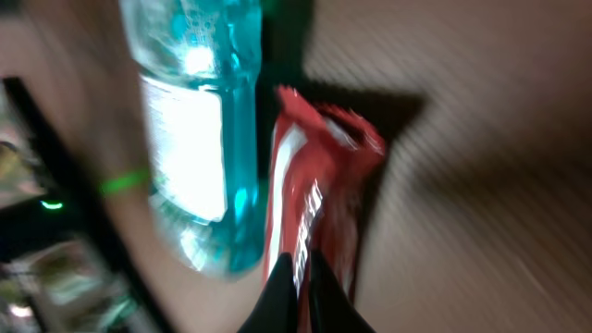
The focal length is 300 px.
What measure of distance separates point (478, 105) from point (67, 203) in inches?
17.07

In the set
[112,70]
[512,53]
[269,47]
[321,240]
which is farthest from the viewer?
[112,70]

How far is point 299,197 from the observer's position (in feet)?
0.347

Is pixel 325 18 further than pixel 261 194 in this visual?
No

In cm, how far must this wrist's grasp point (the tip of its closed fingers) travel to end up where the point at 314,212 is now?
2.2

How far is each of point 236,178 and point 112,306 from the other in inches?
12.38

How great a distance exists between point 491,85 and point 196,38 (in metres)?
0.103

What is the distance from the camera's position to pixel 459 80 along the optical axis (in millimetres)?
93

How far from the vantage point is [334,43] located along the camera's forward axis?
0.114m

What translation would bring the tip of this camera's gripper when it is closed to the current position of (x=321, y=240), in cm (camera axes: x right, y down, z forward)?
(1.0, -0.8, 1.2)

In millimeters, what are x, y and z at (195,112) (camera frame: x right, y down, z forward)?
(-42, -23, 129)

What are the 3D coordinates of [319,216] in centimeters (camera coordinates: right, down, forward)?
(0.9, 1.8, 10.3)

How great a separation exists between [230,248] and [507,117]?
0.414 ft

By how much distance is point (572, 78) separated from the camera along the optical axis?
0.253 ft

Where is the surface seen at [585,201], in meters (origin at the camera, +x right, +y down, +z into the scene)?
(0.082, 0.010, 0.083)

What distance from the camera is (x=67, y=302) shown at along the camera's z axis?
1.067 feet

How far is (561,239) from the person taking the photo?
9.0 cm

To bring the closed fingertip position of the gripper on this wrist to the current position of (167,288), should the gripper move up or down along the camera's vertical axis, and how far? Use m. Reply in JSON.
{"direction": "down", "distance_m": 0.100}

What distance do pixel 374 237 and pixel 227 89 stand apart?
0.089 metres

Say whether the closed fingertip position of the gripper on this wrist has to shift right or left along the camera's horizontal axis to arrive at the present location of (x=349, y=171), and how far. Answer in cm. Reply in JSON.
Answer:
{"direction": "right", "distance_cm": 2.0}

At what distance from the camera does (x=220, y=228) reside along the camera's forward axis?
0.148m

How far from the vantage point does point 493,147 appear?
93mm

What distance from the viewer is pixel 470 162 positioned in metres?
0.099

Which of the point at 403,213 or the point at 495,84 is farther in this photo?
the point at 403,213

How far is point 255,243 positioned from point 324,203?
6.5 centimetres

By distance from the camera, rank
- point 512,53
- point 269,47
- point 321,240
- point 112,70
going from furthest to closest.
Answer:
1. point 112,70
2. point 269,47
3. point 321,240
4. point 512,53

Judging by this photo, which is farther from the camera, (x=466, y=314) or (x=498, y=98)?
(x=466, y=314)
